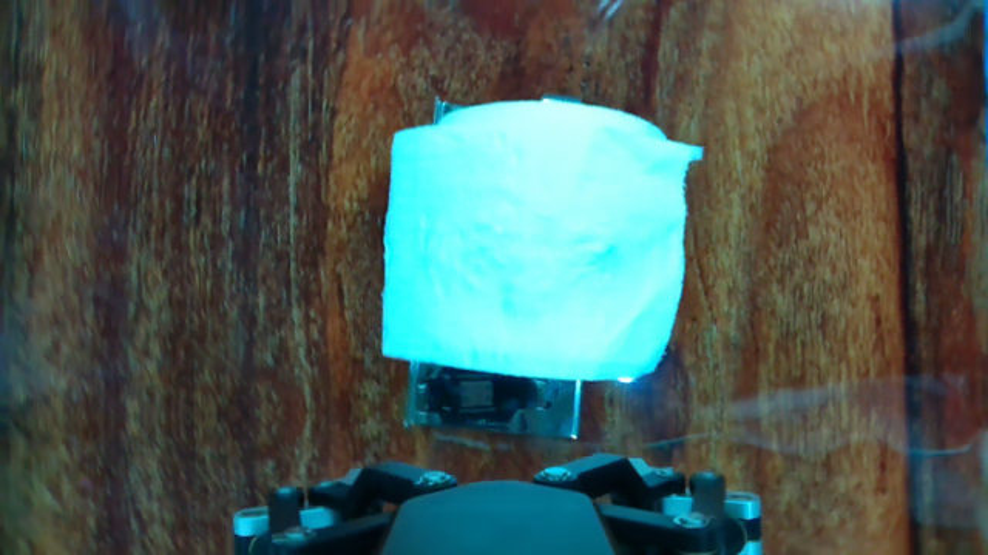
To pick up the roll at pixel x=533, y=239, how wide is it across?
14.0 cm
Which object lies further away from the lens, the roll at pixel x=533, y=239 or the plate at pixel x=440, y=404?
The plate
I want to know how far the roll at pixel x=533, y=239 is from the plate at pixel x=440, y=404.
14.1 cm
